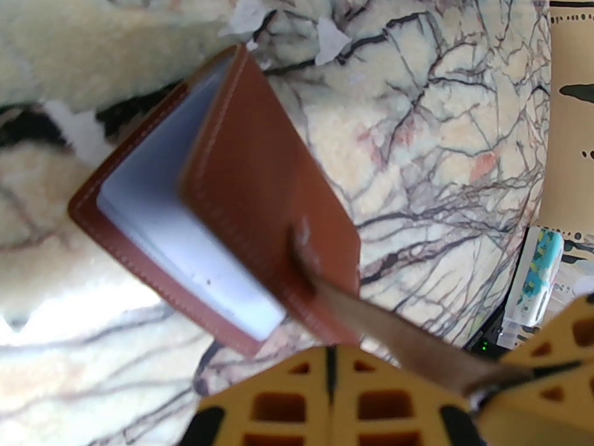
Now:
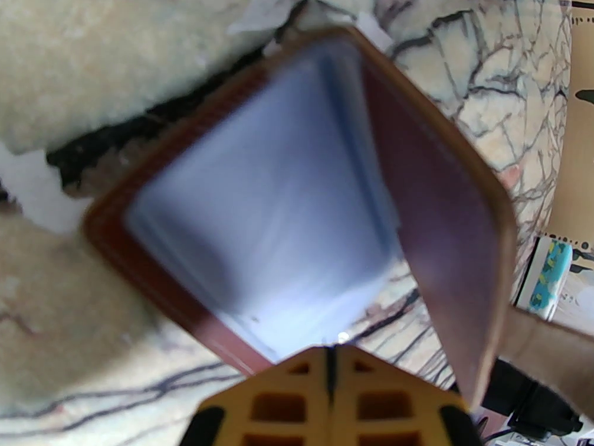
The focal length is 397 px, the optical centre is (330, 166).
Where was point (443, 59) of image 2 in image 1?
[399, 54]
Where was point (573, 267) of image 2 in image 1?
[566, 258]
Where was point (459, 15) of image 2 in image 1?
[414, 16]
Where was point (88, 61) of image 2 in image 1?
[124, 53]
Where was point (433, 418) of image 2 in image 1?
on the gripper
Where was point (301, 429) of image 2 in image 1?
on the gripper
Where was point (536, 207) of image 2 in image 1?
[521, 196]
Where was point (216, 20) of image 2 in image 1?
[210, 27]
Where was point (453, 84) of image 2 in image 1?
[412, 74]
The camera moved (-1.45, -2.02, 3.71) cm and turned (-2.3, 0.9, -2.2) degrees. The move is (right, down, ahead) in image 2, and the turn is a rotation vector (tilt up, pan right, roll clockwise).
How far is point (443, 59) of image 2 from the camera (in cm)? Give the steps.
In image 1: (399, 54)
Lens distortion: too large to triangulate
Depth ≈ 17.4 cm
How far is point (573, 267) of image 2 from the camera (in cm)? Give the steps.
In image 1: (566, 258)
Lens distortion: too large to triangulate
Depth ≈ 58.2 cm
